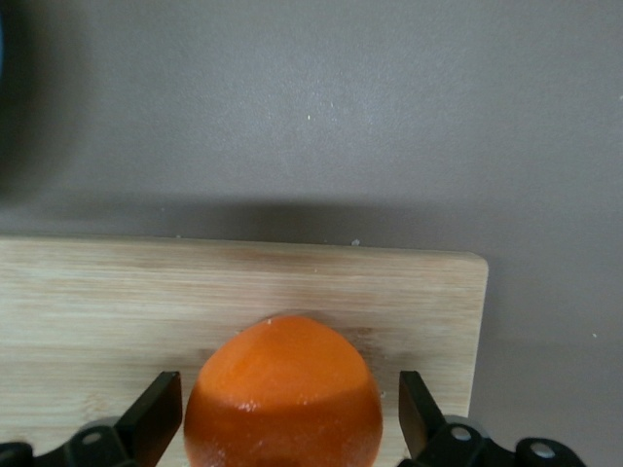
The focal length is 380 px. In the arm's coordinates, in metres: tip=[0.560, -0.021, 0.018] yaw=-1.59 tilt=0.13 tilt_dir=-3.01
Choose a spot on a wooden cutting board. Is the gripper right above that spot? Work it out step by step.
Wooden cutting board: at (117, 303)
Going straight down, the gripper lands at: (290, 380)
Error right in the picture ≈ -0.076 m
Error up in the picture ≈ 0.034 m
Picture right, in the arm's axes = (cos(yaw), sin(yaw)) = (cos(-1.59), sin(-1.59)) = (-0.019, -1.000)
Picture up, in the arm's axes = (-sin(yaw), cos(yaw)) = (1.000, -0.019)
Move = error right × picture right + error up × picture up = -0.076 × (-0.019, -1.000) + 0.034 × (1.000, -0.019) = (0.035, 0.075) m
Target = tip + move = (0.560, -0.021) + (0.035, 0.075) = (0.595, 0.054) m
Distance to move = √(0.035² + 0.075²) = 0.083 m
Lined up (within 0.02 m)? 0.083 ≥ 0.02, so no
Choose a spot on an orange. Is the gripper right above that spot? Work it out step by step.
Orange: at (282, 399)
Going straight down, the gripper lands at: (290, 380)
Error right in the picture ≈ 0.000 m
Error up in the picture ≈ 0.017 m, after correcting for the viewing angle (in raw pixels, the point is below the landing spot)
Picture right, in the arm's axes = (cos(yaw), sin(yaw)) = (cos(-1.59), sin(-1.59)) = (-0.019, -1.000)
Picture up, in the arm's axes = (-sin(yaw), cos(yaw)) = (1.000, -0.019)
Move = error right × picture right + error up × picture up = 0.000 × (-0.019, -1.000) + 0.017 × (1.000, -0.019) = (0.017, 0.000) m
Target = tip + move = (0.560, -0.021) + (0.017, 0.000) = (0.577, -0.021) m
Distance to move = √(0.017² + 0.000²) = 0.017 m
Lined up (within 0.02 m)? 0.017 < 0.02, so yes
